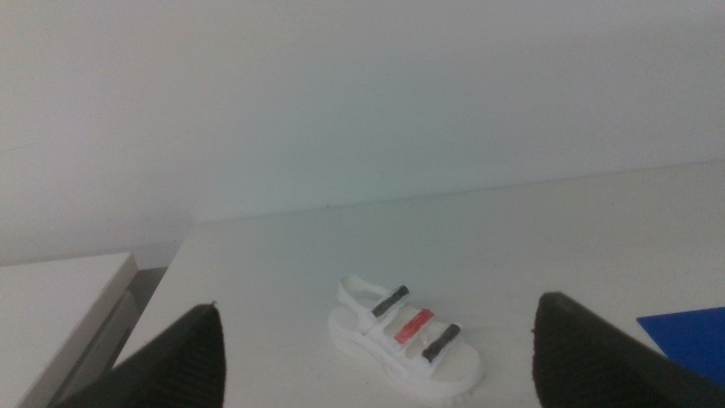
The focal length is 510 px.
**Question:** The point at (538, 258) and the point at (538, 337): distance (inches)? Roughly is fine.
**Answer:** approximately 16 inches

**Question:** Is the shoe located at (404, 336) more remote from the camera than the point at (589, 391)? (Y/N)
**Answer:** Y

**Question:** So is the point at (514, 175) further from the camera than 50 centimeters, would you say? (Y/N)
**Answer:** Y

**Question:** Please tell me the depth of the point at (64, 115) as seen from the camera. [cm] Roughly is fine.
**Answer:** approximately 59 centimeters

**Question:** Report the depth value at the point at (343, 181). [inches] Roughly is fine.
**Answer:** approximately 25 inches

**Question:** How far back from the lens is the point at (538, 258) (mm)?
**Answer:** approximately 493 millimeters

